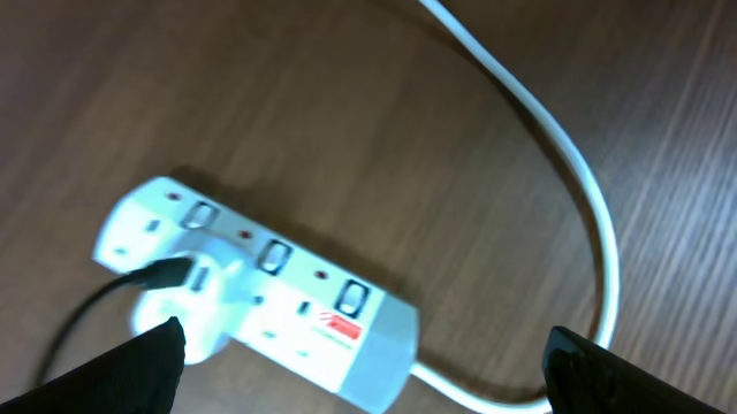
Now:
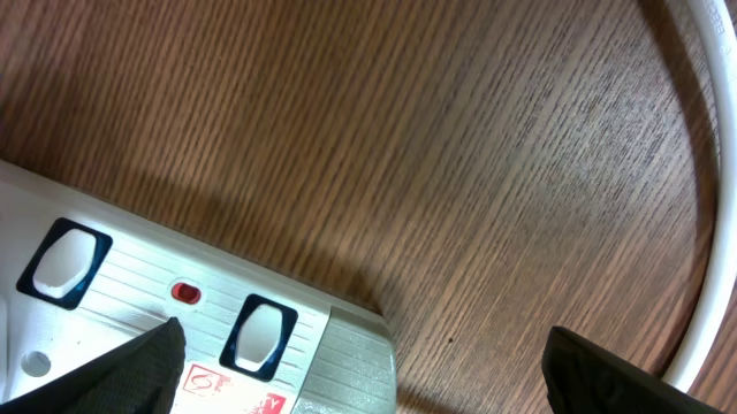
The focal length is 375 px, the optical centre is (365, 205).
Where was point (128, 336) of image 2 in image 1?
[295, 291]
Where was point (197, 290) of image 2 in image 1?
[326, 274]
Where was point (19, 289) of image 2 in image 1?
[255, 266]
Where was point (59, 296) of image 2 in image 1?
[270, 270]
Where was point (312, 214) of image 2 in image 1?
[378, 248]
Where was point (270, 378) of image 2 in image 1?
[355, 318]
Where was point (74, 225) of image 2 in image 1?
[277, 242]
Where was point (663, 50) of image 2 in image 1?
[559, 172]
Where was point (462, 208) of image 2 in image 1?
[455, 249]
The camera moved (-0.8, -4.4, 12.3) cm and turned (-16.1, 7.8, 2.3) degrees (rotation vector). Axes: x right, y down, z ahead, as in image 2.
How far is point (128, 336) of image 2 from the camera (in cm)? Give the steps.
In image 1: (295, 291)
Lens distortion: small
With the camera's turn undone = (295, 291) rotated by (16.1, -7.8, -2.3) degrees = (244, 189)
Parallax in y = 189 - 336 = -147 px
Pixels from centre = 189 - 205 = -16 px
Depth = (focal length * move down - pixels from centre * move ahead) / parallax = (375 * (-4.4) - (-16) * 12.3) / (-147) = (-1650 - (-196.8)) / (-147) = -1453.2 / (-147) = 9.9 cm
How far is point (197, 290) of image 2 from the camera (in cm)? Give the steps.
In image 1: (326, 274)
Lens distortion: small
With the camera's turn undone = (326, 274) rotated by (16.1, -7.8, -2.3) degrees = (275, 171)
Parallax in y = 171 - 290 = -119 px
Pixels from centre = 171 - 205 = -34 px
Depth = (focal length * move down - pixels from centre * move ahead) / parallax = (375 * (-4.4) - (-34) * 12.3) / (-119) = (-1650 - (-418.2)) / (-119) = -1231.8 / (-119) = 10.4 cm
